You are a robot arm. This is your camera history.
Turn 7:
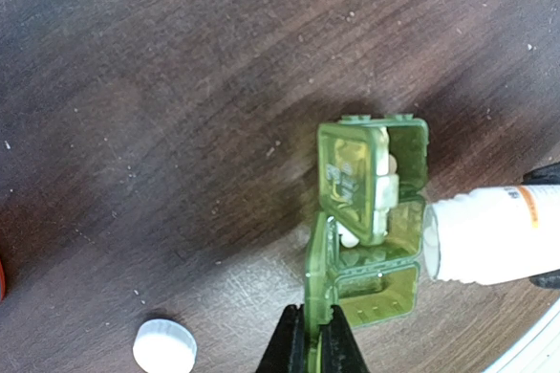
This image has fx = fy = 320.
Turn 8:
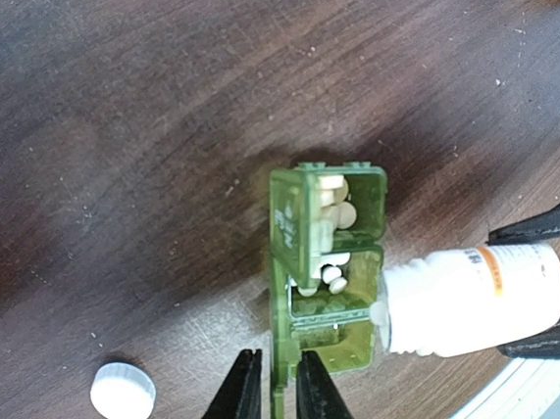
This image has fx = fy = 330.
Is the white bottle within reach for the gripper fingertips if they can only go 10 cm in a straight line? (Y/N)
Y.
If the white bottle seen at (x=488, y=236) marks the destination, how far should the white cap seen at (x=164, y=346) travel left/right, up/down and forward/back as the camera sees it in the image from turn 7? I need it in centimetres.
Right by 11.7 cm; up by 6.3 cm; back by 3.6 cm.
